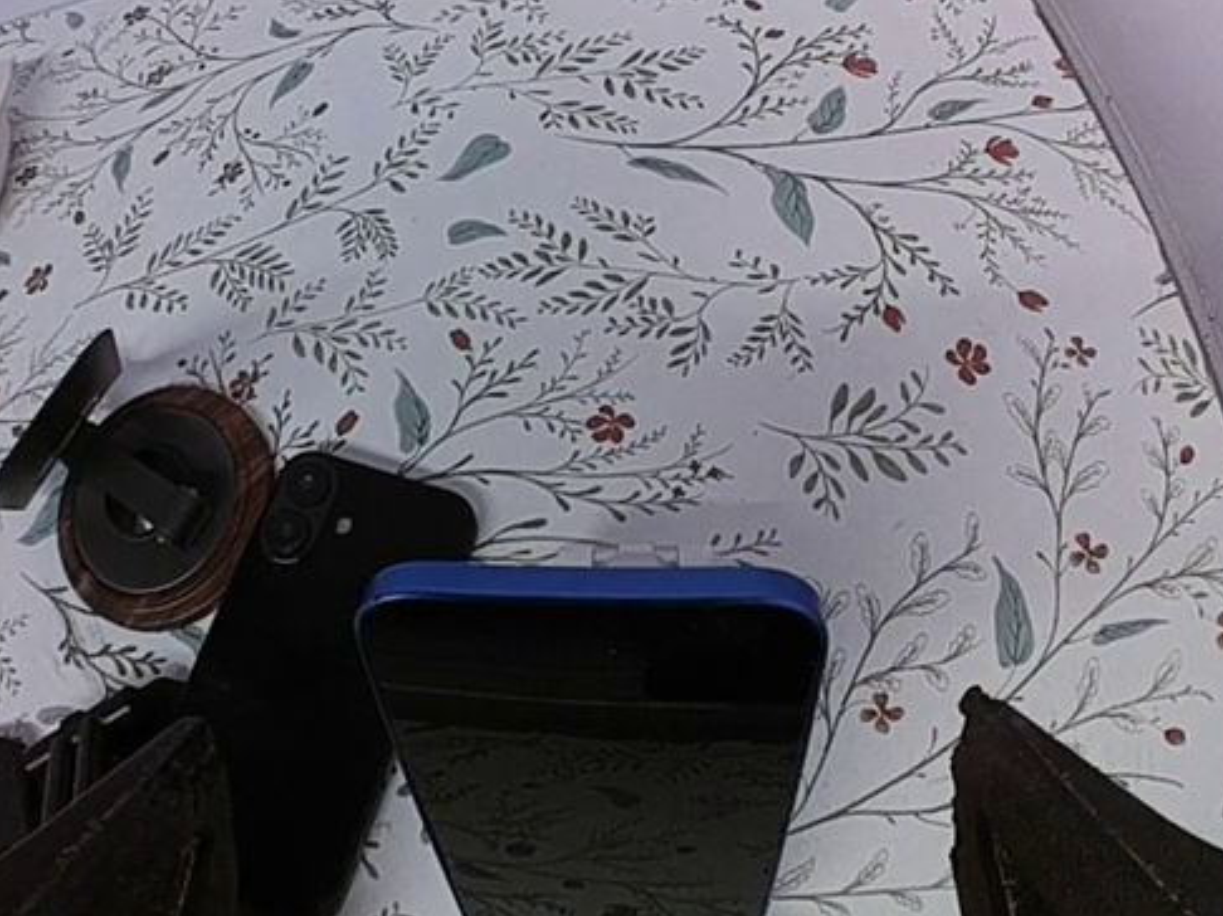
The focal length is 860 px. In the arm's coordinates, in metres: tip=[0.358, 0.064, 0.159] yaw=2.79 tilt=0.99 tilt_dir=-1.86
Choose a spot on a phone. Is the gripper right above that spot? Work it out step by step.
Phone: pixel (602, 726)
Spot straight below the gripper: (617, 779)
Error right in the image ≈ -0.002 m
Error up in the image ≈ 0.009 m
Image right, in the arm's axes = (cos(yaw), sin(yaw)) = (cos(2.79), sin(2.79)) = (-0.939, 0.344)
Image up, in the arm's axes = (-sin(yaw), cos(yaw)) = (-0.344, -0.939)
Move = error right * image right + error up * image up = -0.002 * (-0.939, 0.344) + 0.009 * (-0.344, -0.939) = (-0.001, -0.009) m
Target = tip + move = (0.358, 0.064) + (-0.001, -0.009) = (0.357, 0.055) m
Length of the move = sqrt((-0.001)^2 + (-0.009)^2) = 0.009 m
Lined up (within 0.02 m)? 0.009 < 0.02, so yes
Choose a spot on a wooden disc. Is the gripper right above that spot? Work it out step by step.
Wooden disc: pixel (164, 607)
Spot straight below the gripper: (617, 779)
Error right in the image ≈ -0.157 m
Error up in the image ≈ 0.053 m
Image right, in the arm's axes = (cos(yaw), sin(yaw)) = (cos(2.79), sin(2.79)) = (-0.939, 0.344)
Image up, in the arm's axes = (-sin(yaw), cos(yaw)) = (-0.344, -0.939)
Move = error right * image right + error up * image up = -0.157 * (-0.939, 0.344) + 0.053 * (-0.344, -0.939) = (0.129, -0.104) m
Target = tip + move = (0.358, 0.064) + (0.129, -0.104) = (0.487, -0.040) m
Length of the move = sqrt(0.129^2 + (-0.104)^2) = 0.166 m
Lined up (within 0.02 m)? 0.166 >= 0.02, so no
